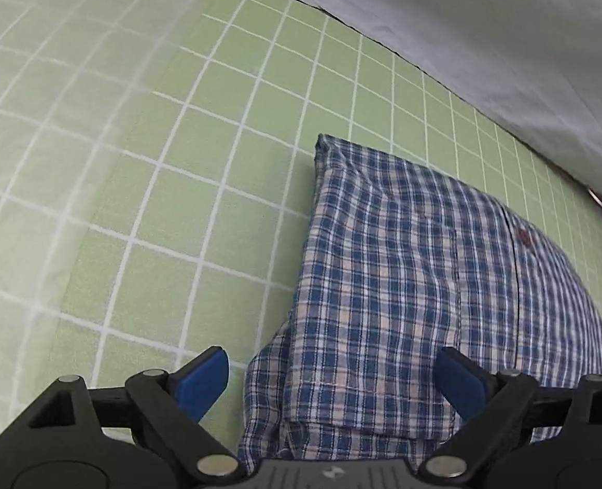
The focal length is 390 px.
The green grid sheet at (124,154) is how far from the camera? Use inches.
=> 6.3 inches
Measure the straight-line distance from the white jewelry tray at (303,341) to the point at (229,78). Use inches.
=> I can't answer that: there isn't a white jewelry tray in the photo.
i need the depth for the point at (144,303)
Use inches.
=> 5.6 inches
